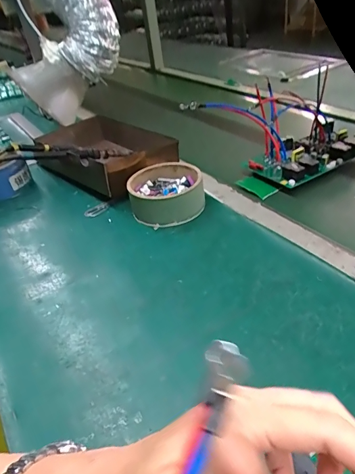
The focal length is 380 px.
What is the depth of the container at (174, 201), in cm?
62.3
